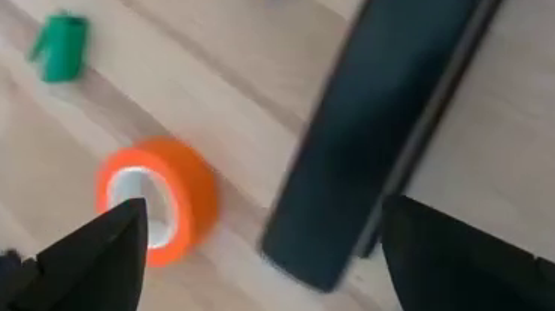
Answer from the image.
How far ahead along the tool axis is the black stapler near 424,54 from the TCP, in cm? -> 3.7
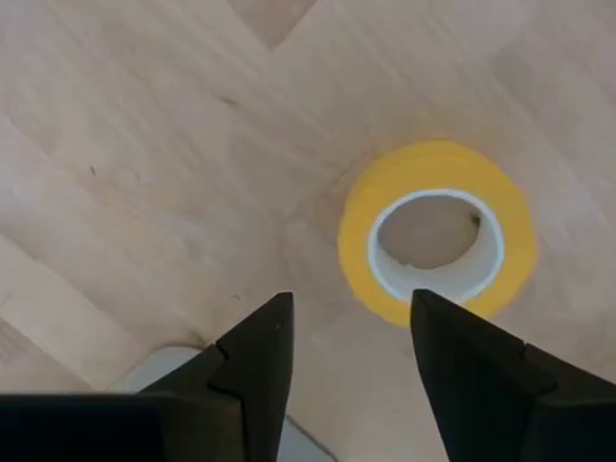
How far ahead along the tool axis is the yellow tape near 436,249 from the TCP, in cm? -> 5.6
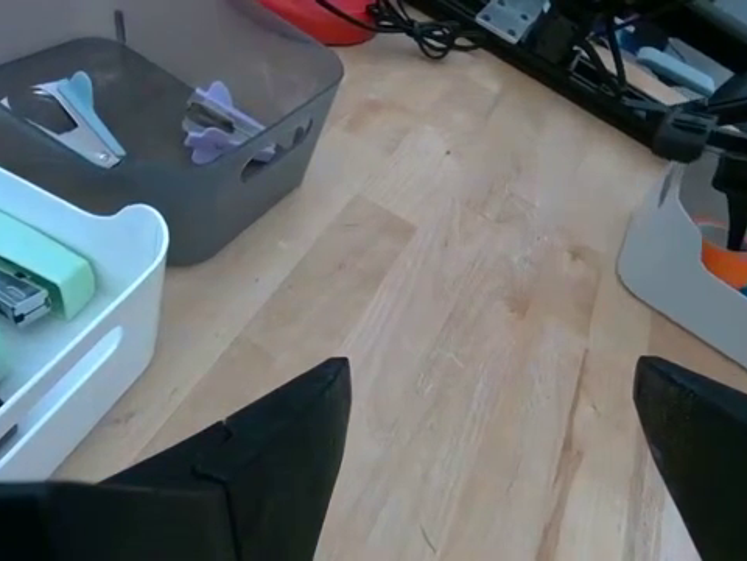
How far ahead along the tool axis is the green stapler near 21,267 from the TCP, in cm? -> 10.2
